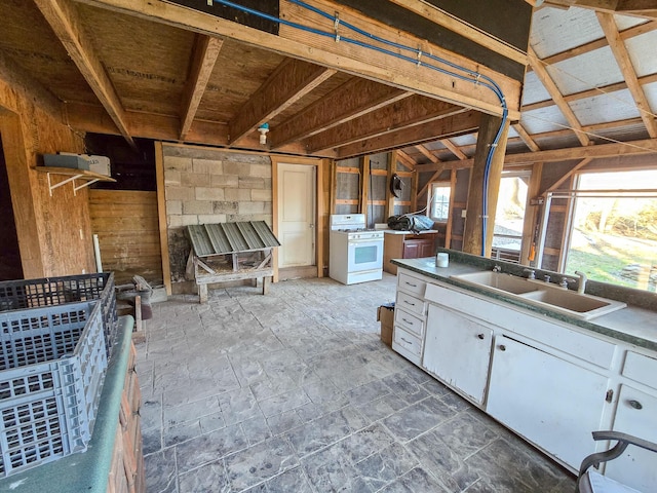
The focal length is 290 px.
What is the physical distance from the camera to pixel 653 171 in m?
4.02

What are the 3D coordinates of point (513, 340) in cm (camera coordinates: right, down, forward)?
(117, 59, 184)

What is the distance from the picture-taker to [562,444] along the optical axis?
1.63 metres

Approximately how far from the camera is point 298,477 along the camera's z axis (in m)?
1.60

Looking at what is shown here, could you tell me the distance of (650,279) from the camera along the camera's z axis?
4395mm

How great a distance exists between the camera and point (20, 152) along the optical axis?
2006 millimetres

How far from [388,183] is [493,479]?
550 centimetres

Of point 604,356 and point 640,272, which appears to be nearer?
point 604,356

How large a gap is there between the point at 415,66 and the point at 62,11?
1804mm

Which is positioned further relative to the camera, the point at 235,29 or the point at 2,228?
the point at 2,228

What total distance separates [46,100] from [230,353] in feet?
9.30

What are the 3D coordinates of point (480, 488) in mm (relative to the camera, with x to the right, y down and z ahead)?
(814, 1291, 1557)

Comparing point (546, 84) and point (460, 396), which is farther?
point (546, 84)

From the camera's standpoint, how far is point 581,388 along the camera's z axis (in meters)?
1.54

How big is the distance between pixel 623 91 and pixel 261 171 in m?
4.78

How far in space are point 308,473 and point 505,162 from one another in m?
5.81

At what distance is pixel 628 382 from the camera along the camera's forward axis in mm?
1383

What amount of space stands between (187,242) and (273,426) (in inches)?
128

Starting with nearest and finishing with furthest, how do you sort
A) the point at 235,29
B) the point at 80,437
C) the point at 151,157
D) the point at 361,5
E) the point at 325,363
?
the point at 80,437 → the point at 235,29 → the point at 361,5 → the point at 325,363 → the point at 151,157

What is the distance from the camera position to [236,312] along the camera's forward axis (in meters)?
3.83

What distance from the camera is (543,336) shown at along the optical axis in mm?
1690

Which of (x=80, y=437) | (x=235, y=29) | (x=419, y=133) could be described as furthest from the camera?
(x=419, y=133)

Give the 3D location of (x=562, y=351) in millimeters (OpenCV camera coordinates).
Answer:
(1292, 582, 1613)
